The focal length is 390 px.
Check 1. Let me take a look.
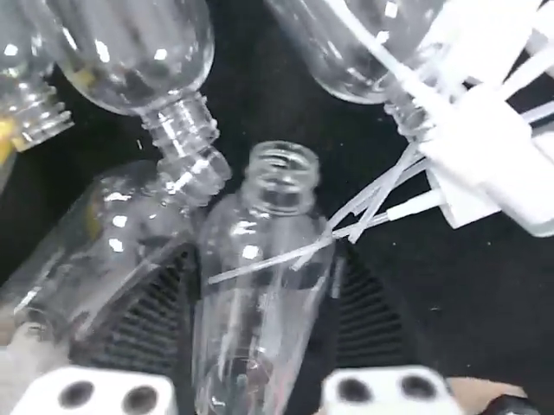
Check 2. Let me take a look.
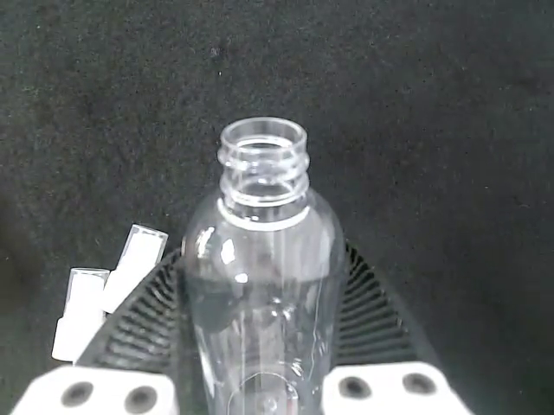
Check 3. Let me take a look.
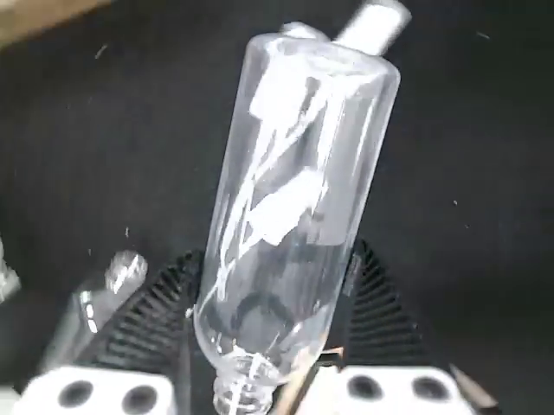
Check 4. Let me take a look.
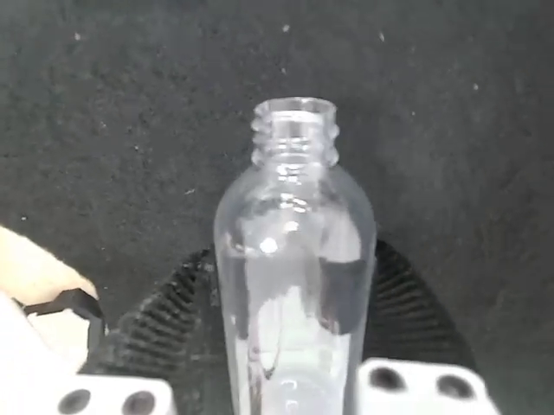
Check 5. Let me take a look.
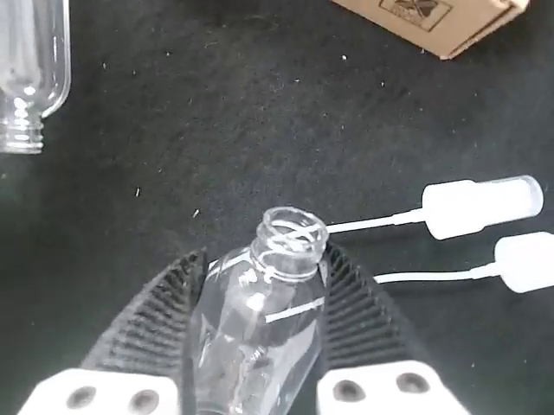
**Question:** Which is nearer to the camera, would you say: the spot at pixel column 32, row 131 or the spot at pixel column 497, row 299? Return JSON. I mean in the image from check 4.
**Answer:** {"answer": "spot at pixel column 32, row 131"}

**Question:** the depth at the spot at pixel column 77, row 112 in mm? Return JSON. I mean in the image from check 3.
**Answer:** {"answer_mm": 208}

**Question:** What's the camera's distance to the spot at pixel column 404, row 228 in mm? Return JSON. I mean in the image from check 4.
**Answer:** {"answer_mm": 121}

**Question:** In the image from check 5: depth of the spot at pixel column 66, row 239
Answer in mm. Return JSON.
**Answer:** {"answer_mm": 177}

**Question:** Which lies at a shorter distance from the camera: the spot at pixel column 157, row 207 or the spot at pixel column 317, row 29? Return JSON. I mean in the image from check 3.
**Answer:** {"answer": "spot at pixel column 317, row 29"}

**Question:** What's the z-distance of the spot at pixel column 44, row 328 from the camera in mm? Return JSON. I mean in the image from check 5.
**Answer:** {"answer_mm": 178}

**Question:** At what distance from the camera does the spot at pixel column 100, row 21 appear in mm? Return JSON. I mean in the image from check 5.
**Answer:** {"answer_mm": 176}

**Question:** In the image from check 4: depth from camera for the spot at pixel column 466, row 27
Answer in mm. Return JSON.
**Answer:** {"answer_mm": 97}

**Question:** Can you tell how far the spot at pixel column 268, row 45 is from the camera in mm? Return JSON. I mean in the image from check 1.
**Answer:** {"answer_mm": 123}

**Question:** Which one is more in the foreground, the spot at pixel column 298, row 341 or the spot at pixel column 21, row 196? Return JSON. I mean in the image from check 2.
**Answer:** {"answer": "spot at pixel column 298, row 341"}

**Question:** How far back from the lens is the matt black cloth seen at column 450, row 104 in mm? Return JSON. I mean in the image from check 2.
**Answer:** {"answer_mm": 186}

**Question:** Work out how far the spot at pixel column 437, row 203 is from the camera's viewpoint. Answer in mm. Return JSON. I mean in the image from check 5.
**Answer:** {"answer_mm": 175}

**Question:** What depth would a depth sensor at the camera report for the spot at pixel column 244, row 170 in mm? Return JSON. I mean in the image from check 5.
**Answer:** {"answer_mm": 176}

